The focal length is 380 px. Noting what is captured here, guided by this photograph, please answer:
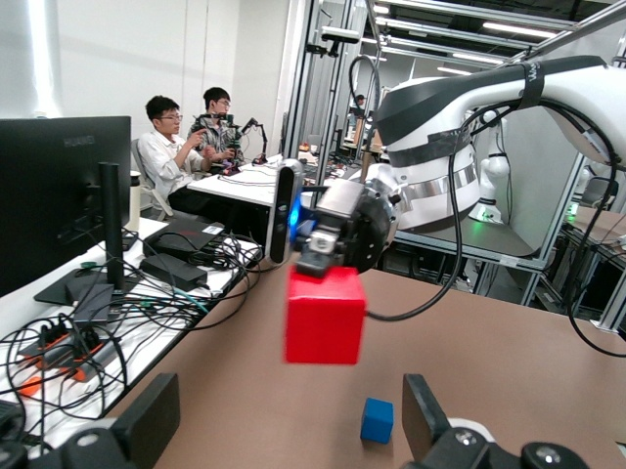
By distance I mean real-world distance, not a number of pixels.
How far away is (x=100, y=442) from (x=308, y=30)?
4.426 ft

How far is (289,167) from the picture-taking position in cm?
50.3

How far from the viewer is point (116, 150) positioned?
3.381 ft

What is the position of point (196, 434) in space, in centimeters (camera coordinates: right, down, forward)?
(-20.1, 32.8, 63.0)

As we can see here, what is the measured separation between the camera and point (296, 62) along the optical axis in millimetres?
1330

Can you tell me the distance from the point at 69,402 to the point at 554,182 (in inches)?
98.94

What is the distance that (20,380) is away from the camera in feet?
2.169

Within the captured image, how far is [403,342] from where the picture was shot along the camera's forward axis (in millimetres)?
1012

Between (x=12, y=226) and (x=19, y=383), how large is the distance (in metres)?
0.288

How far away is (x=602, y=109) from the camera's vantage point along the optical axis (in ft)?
1.559

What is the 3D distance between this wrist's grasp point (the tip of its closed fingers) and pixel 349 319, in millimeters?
186

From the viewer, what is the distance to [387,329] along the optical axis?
1060mm

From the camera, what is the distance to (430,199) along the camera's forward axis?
511 millimetres

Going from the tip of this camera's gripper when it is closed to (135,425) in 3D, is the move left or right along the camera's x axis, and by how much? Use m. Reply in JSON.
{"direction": "left", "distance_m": 0.045}

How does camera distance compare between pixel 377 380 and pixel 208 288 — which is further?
pixel 208 288

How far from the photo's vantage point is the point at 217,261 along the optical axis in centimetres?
125.4

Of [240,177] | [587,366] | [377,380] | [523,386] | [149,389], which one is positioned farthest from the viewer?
[240,177]

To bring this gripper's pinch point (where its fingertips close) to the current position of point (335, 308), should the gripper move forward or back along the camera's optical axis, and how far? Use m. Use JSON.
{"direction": "forward", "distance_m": 0.177}

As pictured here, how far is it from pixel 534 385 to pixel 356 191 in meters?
0.800

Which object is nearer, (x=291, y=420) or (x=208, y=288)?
(x=291, y=420)

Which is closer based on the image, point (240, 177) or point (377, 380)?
point (377, 380)

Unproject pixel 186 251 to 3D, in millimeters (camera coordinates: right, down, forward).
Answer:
(-412, 41, 1201)

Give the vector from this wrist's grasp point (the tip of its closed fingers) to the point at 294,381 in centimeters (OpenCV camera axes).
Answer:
(-3.4, 23.8, 62.9)

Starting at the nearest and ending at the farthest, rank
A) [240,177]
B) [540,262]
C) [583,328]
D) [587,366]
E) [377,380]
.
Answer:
[377,380] → [587,366] → [583,328] → [540,262] → [240,177]

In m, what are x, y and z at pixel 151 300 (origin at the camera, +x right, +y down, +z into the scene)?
(-0.417, 0.156, 0.954)

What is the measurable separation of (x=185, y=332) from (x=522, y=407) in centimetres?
78.5

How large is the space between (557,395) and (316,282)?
0.858 meters
